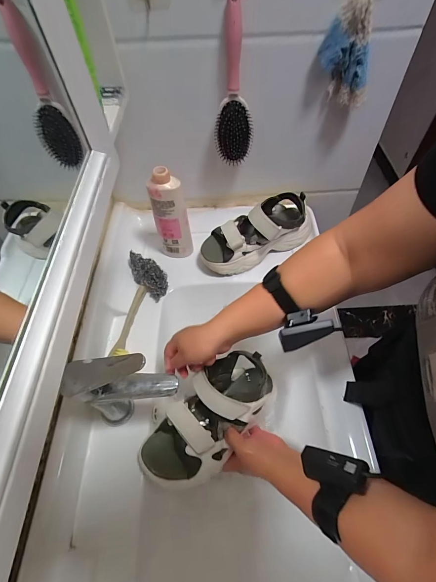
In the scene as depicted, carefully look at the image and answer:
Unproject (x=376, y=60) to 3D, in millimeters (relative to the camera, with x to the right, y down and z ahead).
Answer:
(266, -385, 505)

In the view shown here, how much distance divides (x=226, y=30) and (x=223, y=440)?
0.606m

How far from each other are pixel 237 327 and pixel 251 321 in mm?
21

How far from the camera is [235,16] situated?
44.2cm

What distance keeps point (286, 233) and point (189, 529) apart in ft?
1.780

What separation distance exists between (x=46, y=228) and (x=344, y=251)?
1.761ft

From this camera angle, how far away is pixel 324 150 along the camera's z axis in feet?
2.090

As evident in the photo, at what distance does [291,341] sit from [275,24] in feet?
1.582

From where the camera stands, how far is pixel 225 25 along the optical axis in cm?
44.4

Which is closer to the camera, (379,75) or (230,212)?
(379,75)

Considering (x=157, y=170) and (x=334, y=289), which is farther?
(x=157, y=170)

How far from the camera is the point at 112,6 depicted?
0.416 meters

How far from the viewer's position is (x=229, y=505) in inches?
18.80

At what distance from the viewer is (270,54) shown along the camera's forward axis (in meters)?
0.488

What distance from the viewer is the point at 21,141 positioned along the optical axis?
604 mm

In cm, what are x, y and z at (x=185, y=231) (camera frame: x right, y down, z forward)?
(-6.5, -12.1, 62.6)

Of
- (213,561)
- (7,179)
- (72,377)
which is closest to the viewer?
(72,377)

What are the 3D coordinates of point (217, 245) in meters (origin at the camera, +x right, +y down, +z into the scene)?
(-0.001, -0.094, 0.630)

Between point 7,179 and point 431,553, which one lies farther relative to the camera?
point 7,179

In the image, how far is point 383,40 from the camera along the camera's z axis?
485 millimetres

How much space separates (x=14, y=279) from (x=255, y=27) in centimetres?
64.0

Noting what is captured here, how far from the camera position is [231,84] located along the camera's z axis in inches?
19.77

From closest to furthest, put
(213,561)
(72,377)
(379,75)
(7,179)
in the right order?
(72,377) → (213,561) → (379,75) → (7,179)
